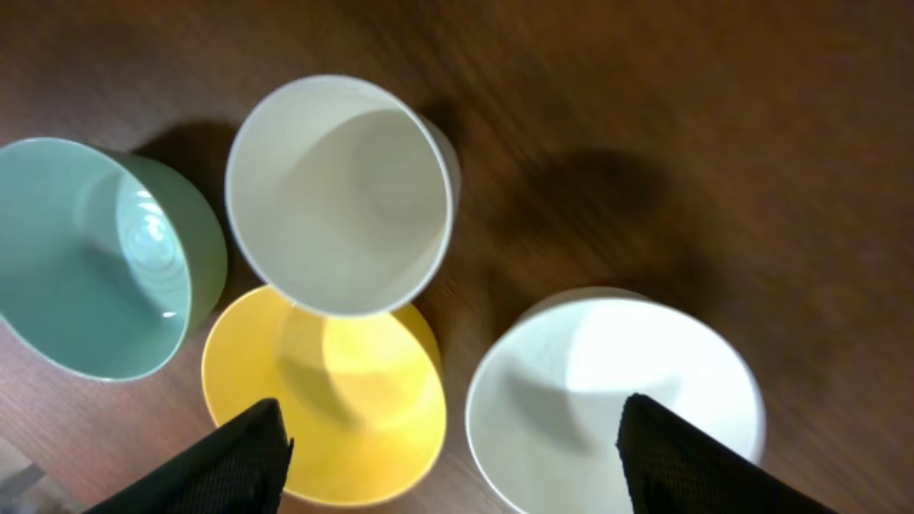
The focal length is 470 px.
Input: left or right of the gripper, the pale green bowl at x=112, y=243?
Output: Going by the photo, left.
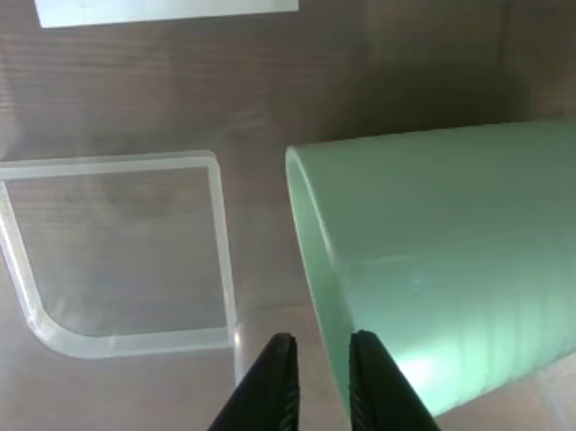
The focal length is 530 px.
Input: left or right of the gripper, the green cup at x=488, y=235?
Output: Going by the photo, right.
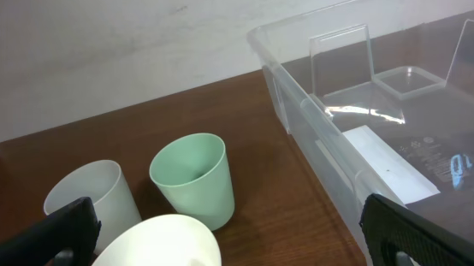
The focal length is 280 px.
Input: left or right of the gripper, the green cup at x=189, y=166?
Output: Going by the photo, left.
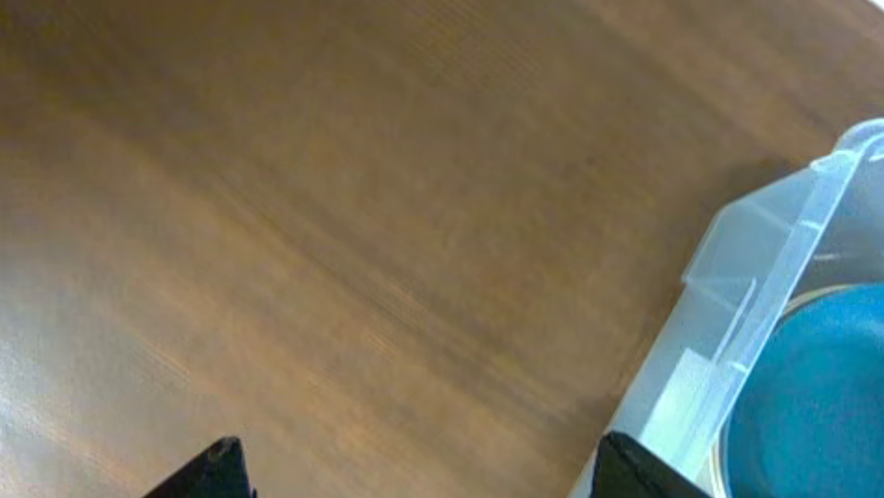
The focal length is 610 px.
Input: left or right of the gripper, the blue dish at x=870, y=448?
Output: Going by the photo, right.
